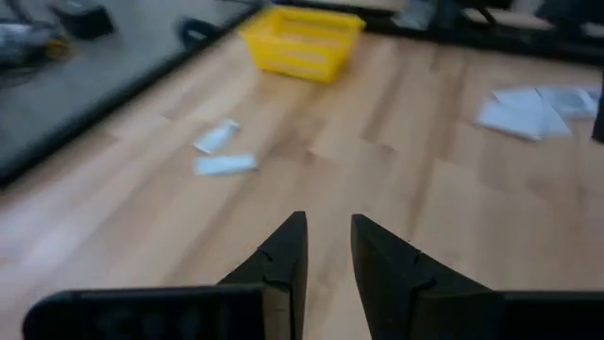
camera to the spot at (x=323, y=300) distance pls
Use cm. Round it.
23 centimetres
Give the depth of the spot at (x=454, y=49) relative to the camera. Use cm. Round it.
49 centimetres
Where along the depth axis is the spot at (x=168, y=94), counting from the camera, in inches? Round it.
17 inches
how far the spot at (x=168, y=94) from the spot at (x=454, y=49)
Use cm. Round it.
45 centimetres
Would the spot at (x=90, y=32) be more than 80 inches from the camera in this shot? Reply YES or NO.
YES
